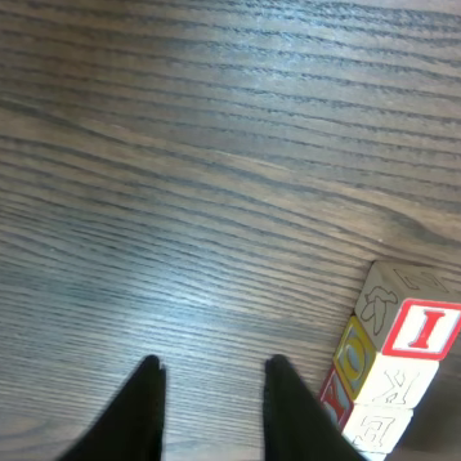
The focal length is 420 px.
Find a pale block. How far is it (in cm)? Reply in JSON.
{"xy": [411, 312], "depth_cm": 16.6}
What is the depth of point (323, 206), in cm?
17.7
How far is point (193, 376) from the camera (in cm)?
21.5
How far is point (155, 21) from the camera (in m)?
0.143
